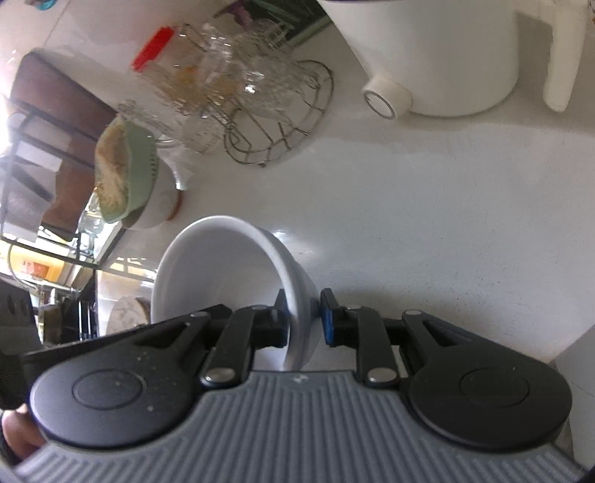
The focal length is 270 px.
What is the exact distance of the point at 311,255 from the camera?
24.9cm

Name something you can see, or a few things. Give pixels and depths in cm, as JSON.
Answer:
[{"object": "red-lidded jar", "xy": [167, 63], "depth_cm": 31.9}]

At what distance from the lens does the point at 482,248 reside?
0.171 meters

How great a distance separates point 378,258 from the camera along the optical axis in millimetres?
215

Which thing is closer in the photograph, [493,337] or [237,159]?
[493,337]

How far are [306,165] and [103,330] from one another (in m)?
0.569

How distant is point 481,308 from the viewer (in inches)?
6.30

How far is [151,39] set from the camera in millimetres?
344

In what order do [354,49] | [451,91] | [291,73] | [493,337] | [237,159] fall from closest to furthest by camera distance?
[493,337]
[451,91]
[354,49]
[291,73]
[237,159]

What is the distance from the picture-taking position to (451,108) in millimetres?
196

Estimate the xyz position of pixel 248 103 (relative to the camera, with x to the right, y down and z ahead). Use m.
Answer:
(-0.053, -0.124, 0.251)

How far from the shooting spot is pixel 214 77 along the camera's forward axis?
8.35 inches

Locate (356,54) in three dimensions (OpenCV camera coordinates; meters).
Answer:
(0.049, -0.154, 0.205)

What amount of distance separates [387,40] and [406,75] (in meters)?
0.037

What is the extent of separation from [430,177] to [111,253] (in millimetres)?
638

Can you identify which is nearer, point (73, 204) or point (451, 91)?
point (451, 91)

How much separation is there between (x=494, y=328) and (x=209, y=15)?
0.518m

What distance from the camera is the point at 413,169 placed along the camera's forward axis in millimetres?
219
